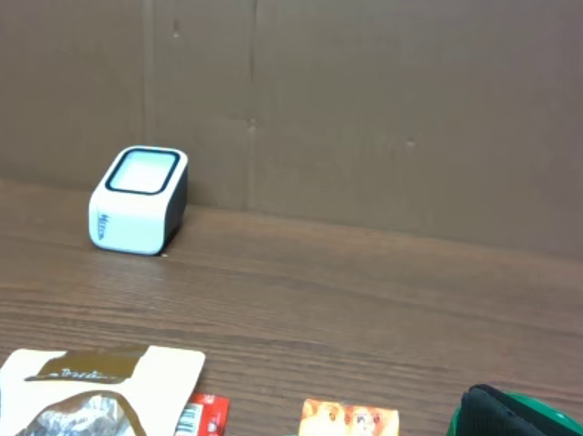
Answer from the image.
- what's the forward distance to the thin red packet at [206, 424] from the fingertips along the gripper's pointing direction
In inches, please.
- 6.2 in.
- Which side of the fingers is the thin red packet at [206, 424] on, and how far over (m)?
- 0.016 m to the left.
